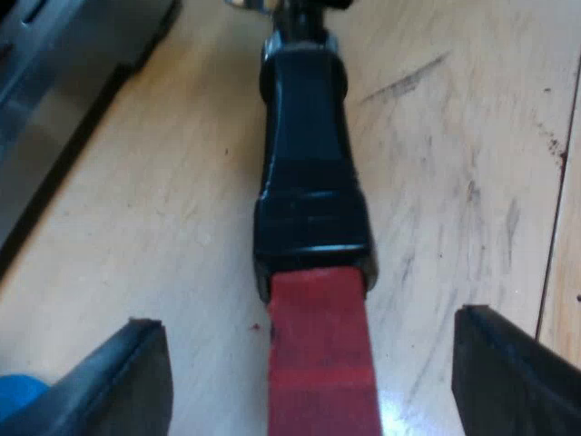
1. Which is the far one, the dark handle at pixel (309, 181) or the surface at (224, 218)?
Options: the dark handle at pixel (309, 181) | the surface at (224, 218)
the surface at (224, 218)
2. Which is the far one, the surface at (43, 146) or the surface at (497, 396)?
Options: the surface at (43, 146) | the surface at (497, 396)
the surface at (43, 146)
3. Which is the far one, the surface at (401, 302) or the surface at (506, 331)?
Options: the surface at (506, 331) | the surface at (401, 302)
the surface at (401, 302)
